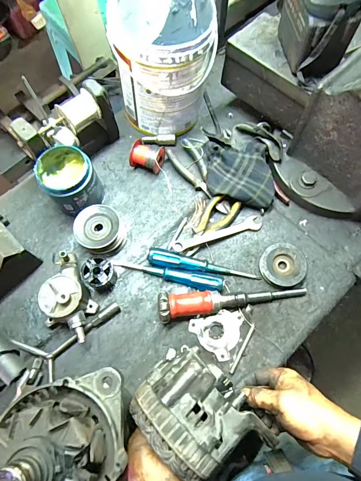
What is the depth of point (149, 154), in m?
0.576
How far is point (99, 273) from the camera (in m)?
0.497
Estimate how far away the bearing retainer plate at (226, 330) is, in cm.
50.2
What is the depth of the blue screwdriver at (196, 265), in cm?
52.5
